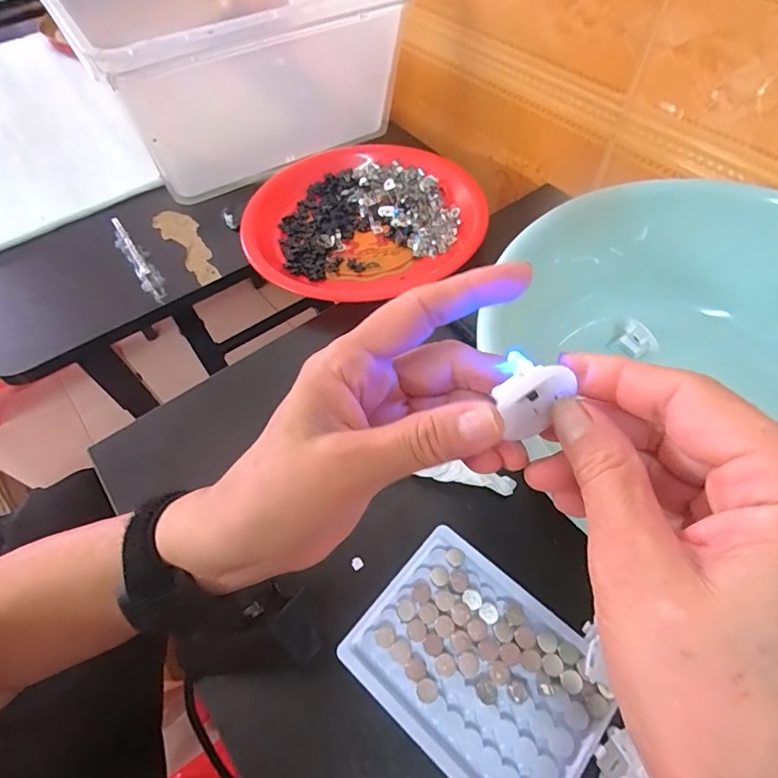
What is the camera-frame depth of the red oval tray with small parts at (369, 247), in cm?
47.3
